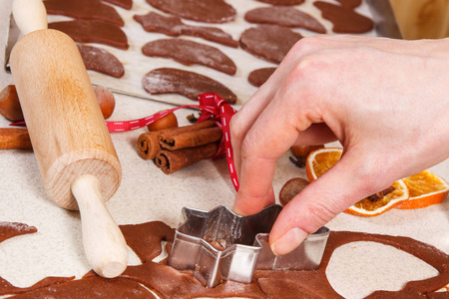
> The brown gingerbread dough at 184,28 is bigger or the dried orange slice at 364,204 is bigger?
the brown gingerbread dough
> Camera-to-dried orange slice at 364,204 range?
approximately 50.5 cm
> Of the bundle of cinnamon sticks and the metal cookie cutter at 236,246, which is a longer way from the camera?
the bundle of cinnamon sticks
> What is the maximum extent of the metal cookie cutter at 236,246?
approximately 8.1 cm
> How much jaw opening does the cinnamon stick at 153,138 require?
approximately 1.2 cm
